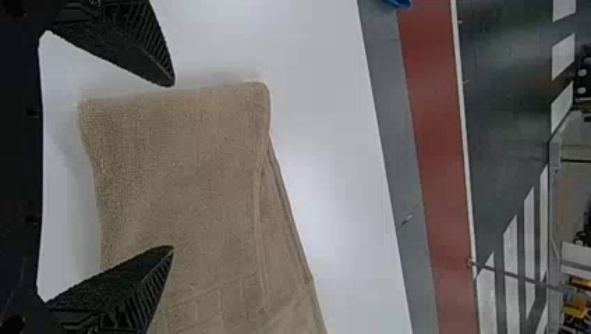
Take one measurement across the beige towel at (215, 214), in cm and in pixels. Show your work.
Physical size ≈ 20.7 cm
Edge pixels: (104, 233), (288, 203)
Apparent size = √((288 − 104)² + (233 − 203)²) = 186 px
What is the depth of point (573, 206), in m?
6.555
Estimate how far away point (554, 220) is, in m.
5.553
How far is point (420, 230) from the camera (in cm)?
241.3
